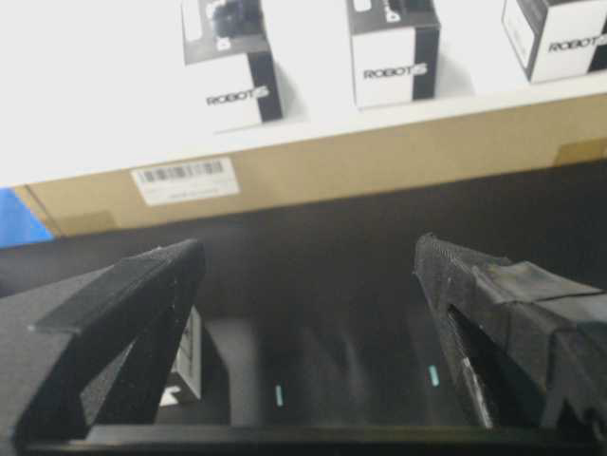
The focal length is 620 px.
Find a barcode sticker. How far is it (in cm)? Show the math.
Location: (185, 181)
Opposite edges: (138, 188), (235, 175)
Apparent span = sqrt((235 - 138)^2 + (188 - 175)^2) = 98 px
Real span: about 6.9 cm
Distance = focal length * real span / apparent span = 620 * 6.9 / 98 = 43.7 cm
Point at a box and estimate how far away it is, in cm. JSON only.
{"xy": [191, 359], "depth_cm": 37.9}
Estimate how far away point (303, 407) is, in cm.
37.9
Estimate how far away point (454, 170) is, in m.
0.450
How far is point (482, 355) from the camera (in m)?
0.133
